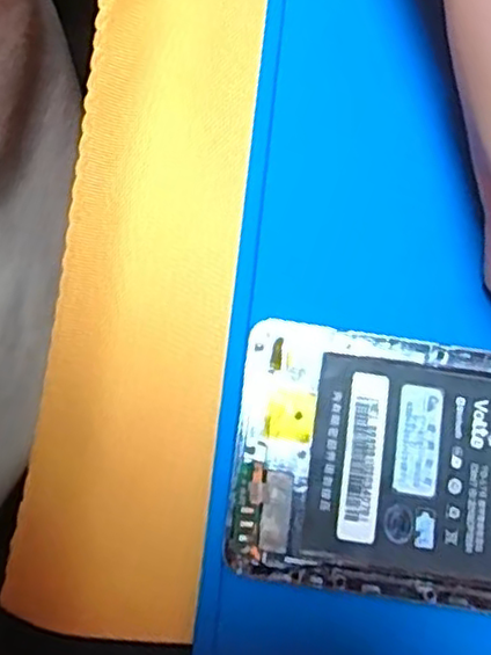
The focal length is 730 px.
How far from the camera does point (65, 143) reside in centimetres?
36.5

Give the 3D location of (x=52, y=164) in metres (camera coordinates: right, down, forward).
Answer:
(-0.099, -0.085, 0.367)

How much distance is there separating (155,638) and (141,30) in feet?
0.62

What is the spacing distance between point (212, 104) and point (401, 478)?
13.0 centimetres

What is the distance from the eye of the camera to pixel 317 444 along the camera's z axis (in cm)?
22.0

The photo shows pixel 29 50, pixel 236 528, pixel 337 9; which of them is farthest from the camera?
pixel 29 50

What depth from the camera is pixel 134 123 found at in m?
0.24

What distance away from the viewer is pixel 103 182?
244 mm

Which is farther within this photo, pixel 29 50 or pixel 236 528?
pixel 29 50

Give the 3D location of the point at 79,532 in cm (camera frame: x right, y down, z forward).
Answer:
(-5.0, 5.9, 23.3)

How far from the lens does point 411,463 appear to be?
0.722ft

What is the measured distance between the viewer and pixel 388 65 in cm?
23.5

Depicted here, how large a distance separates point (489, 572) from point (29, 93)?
26.3 centimetres

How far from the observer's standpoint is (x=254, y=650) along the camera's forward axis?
222mm

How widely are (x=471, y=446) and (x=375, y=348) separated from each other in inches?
1.53

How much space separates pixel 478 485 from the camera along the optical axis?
0.722ft

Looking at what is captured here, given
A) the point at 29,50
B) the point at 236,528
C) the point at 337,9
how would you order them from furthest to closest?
1. the point at 29,50
2. the point at 337,9
3. the point at 236,528

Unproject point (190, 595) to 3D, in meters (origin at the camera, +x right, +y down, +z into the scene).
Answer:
(-0.016, 0.074, 0.224)

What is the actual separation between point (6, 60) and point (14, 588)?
202 millimetres

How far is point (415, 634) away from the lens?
222 millimetres

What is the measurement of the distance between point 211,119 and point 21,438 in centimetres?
22.6

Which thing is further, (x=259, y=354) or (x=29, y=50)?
(x=29, y=50)
